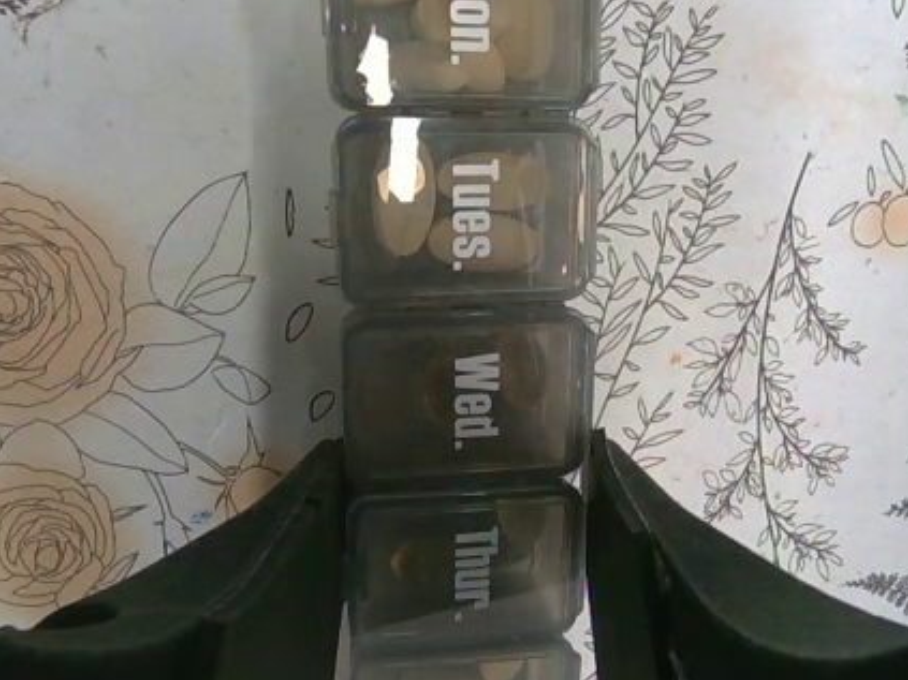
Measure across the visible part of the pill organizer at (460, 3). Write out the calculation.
Actual span ≈ 4.0 cm
Edges: (325, 5), (597, 5)
Span in the image = 597 − 325 = 272 px
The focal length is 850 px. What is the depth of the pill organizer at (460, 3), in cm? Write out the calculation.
Depth = focal length × actual span ÷ span in the image = 850 × 4.0 ÷ 272 = 12.5 cm
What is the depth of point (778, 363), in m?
0.166
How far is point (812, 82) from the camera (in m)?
0.155
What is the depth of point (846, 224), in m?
0.162
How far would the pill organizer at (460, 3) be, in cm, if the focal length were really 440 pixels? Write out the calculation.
Depth = focal length × actual span ÷ span in the image = 440 × 4.0 ÷ 272 = 6.5 cm
